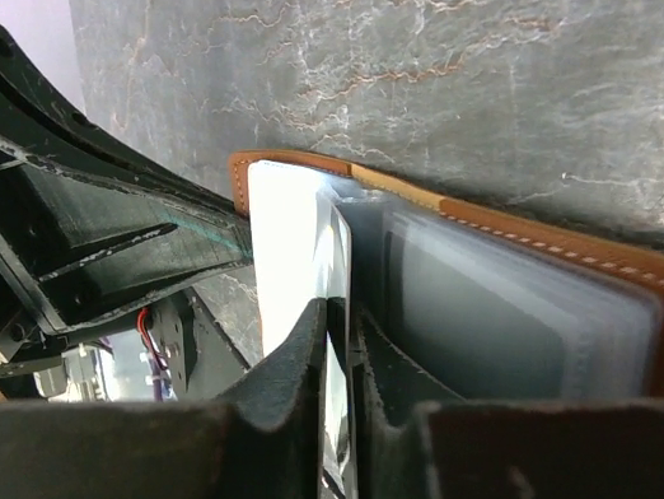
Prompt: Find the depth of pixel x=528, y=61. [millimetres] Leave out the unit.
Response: 92

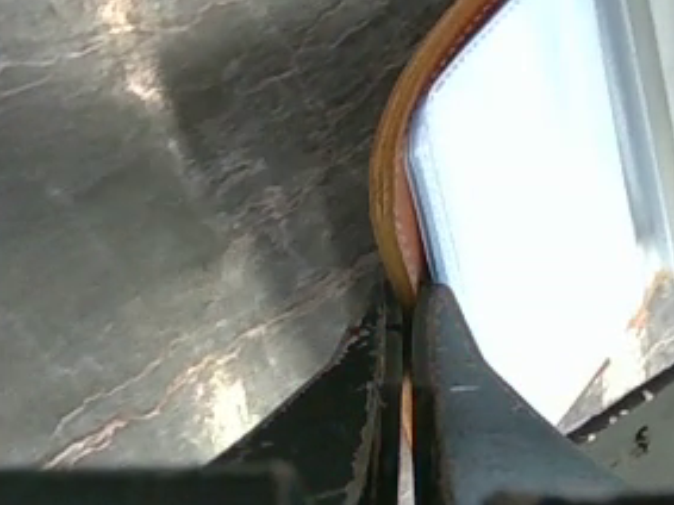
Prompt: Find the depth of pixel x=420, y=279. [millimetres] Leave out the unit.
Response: 145

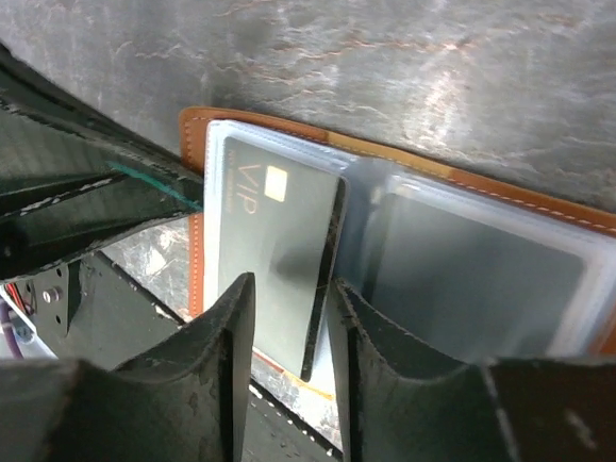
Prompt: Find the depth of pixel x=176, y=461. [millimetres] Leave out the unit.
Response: 61

